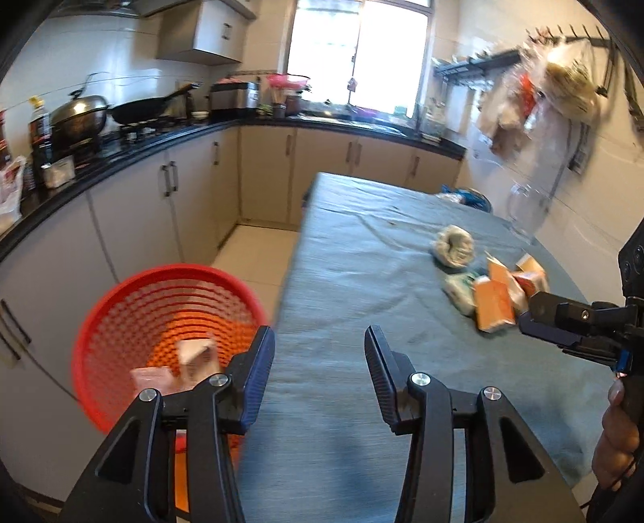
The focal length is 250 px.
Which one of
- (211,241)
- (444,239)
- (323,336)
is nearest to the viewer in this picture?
(323,336)

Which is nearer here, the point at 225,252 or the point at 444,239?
the point at 444,239

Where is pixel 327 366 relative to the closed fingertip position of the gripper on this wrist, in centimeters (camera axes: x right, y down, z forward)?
(0.6, 4.5, 5.9)

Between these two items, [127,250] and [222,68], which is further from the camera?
[222,68]

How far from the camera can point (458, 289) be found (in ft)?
0.884

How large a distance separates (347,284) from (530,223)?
1.988 feet

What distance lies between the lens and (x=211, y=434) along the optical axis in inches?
2.07

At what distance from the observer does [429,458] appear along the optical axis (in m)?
0.043

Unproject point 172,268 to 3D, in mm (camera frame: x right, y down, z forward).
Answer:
(-171, 1, 249)

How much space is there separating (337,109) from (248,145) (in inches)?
31.60

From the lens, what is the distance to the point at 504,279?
0.252 meters

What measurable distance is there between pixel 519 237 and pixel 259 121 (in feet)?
4.763

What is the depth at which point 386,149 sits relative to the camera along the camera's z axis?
1340 mm

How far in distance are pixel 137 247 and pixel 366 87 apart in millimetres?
1918

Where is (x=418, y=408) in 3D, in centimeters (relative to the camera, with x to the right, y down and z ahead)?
(3.0, 4.3, 6.3)

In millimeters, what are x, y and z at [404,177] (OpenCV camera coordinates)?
(532, -572, 1421)

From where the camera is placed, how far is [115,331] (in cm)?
20.6

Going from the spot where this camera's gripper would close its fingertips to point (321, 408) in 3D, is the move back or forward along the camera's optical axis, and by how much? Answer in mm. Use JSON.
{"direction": "forward", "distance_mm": 29}

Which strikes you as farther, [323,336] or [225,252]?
[225,252]

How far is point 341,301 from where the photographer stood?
25.2cm

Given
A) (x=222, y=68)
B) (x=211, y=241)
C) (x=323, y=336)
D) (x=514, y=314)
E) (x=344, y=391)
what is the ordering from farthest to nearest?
(x=222, y=68)
(x=211, y=241)
(x=514, y=314)
(x=323, y=336)
(x=344, y=391)

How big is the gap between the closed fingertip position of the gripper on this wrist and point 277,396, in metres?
0.074

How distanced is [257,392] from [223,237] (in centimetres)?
154.3

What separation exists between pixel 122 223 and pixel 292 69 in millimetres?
1792

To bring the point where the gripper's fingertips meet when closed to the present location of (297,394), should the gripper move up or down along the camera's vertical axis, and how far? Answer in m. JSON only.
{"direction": "down", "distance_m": 0.059}

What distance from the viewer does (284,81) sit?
1385 millimetres

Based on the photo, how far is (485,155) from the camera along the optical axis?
1032 millimetres
